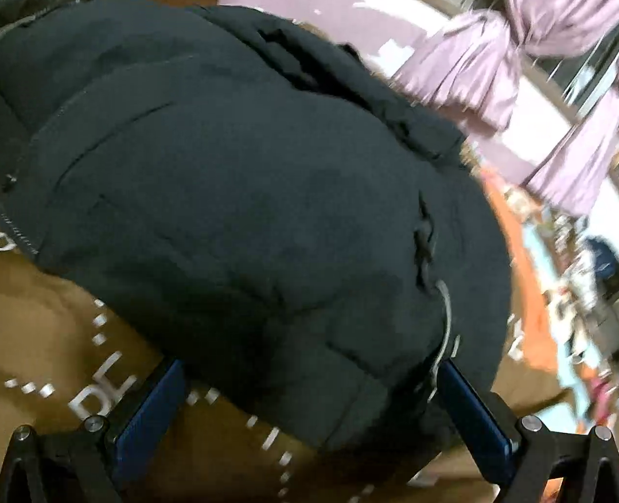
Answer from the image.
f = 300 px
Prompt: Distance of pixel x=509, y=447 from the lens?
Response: That's 5.3 centimetres.

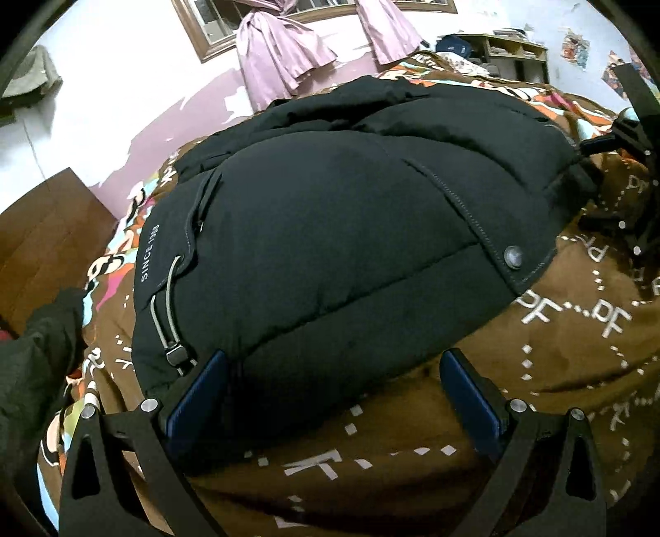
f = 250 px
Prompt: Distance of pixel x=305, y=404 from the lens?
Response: That's 9.8 centimetres.

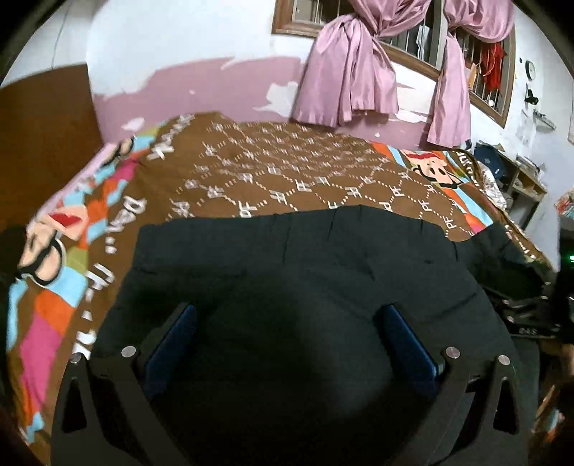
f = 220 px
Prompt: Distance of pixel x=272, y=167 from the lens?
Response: That's 48.7 centimetres.

